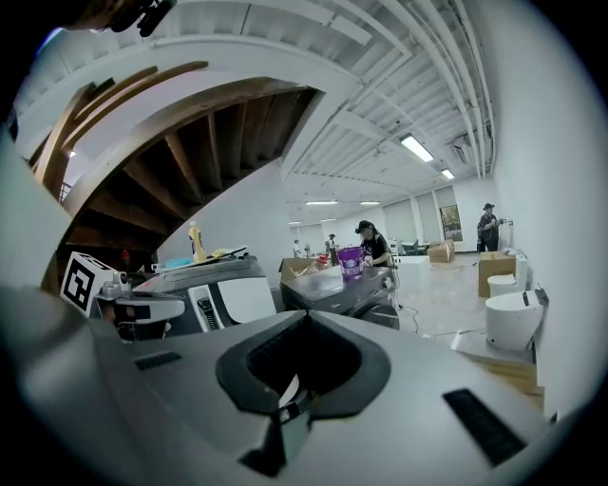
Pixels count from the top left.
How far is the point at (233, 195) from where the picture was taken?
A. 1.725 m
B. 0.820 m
A. 1.725 m
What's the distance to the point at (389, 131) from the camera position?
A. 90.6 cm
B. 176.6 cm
B. 176.6 cm
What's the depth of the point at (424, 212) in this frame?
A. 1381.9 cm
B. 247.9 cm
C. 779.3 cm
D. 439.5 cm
D. 439.5 cm
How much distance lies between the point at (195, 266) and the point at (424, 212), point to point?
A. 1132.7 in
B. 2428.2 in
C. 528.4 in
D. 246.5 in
D. 246.5 in
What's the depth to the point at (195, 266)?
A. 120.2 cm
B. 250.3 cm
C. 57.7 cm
C. 57.7 cm
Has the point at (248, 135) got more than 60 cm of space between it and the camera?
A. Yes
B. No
A. Yes
